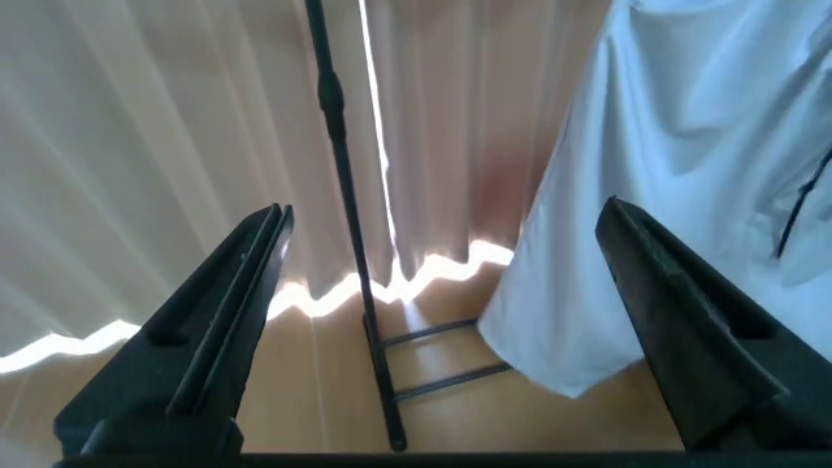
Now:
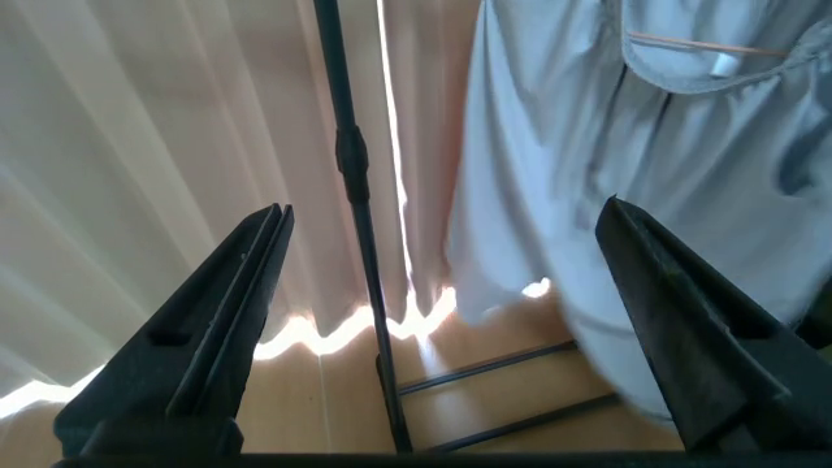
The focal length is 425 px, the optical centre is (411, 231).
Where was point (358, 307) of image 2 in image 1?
[347, 273]
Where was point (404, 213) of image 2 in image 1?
[387, 179]
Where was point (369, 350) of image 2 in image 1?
[358, 312]
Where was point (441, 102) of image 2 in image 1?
[416, 73]
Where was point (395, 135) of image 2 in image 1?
[376, 103]
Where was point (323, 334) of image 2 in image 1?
[315, 297]
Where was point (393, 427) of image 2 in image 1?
[377, 374]
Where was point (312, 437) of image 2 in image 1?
[304, 385]
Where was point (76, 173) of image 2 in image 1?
[97, 133]
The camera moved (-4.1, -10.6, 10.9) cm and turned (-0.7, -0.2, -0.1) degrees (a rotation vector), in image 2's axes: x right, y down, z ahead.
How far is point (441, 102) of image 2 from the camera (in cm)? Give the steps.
Match in image 1: (416, 73)
Lens distortion: small
Corrected for the turn = (416, 73) rotated by (0.7, 0.2, 0.1) degrees = (418, 67)
Parallax in y = 67 - 102 = -35 px
Pixels from centre = 67 - 231 = -164 px
Depth = (focal length × move down - pixels from centre × move ahead) / parallax = (425 × (-10.6) - (-164) × 10.9) / (-35) = (-4505 - (-1787.6)) / (-35) = -2717.4 / (-35) = 77.6 cm
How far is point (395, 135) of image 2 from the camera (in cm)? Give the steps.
Match in image 1: (376, 103)
Lens distortion: small
Corrected for the turn = (376, 103) rotated by (0.7, 0.2, 0.1) degrees = (378, 97)
Parallax in y = 97 - 135 = -38 px
Pixels from centre = 97 - 231 = -134 px
Depth = (focal length × move down - pixels from centre × move ahead) / parallax = (425 × (-10.6) - (-134) × 10.9) / (-38) = (-4505 - (-1460.6)) / (-38) = -3044.4 / (-38) = 80.1 cm
